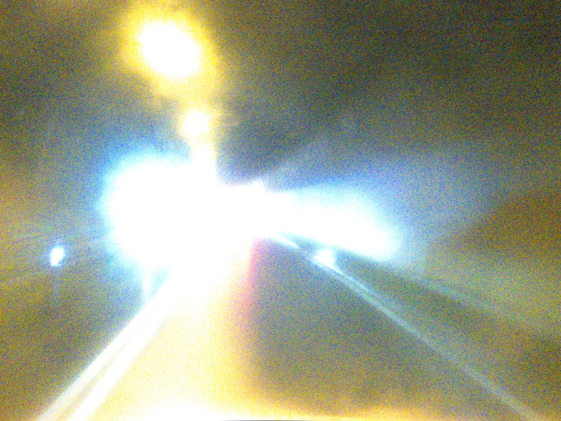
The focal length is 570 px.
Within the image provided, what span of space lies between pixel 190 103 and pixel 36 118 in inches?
189

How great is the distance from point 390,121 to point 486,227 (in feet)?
17.5

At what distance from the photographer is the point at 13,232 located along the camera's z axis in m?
16.2

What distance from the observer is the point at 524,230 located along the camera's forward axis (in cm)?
794

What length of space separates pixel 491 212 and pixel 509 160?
824 mm

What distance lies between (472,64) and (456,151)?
170 centimetres

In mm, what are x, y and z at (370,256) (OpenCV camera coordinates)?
(2474, 1207, 15660)

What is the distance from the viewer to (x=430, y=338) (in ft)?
22.6

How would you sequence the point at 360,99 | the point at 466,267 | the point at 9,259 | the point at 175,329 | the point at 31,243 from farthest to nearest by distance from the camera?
the point at 31,243
the point at 360,99
the point at 9,259
the point at 466,267
the point at 175,329

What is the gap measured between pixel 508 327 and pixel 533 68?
10.6ft

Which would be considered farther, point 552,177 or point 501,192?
point 501,192

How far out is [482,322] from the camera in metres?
7.32

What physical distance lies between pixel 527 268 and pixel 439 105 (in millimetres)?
4251

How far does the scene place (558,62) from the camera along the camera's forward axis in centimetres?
689

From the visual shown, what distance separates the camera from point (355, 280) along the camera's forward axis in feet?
38.6

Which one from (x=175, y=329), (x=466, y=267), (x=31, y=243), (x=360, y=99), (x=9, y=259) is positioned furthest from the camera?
(x=31, y=243)

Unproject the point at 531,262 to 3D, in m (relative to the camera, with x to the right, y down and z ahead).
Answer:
(3.36, 0.67, 7.70)

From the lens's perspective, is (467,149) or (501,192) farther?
(467,149)

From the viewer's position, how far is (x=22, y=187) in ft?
55.5

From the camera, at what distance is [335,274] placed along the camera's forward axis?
13.8 meters

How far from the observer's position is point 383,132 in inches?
604

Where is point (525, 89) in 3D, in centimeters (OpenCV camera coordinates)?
(335, -158, 784)

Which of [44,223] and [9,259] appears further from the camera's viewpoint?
[44,223]
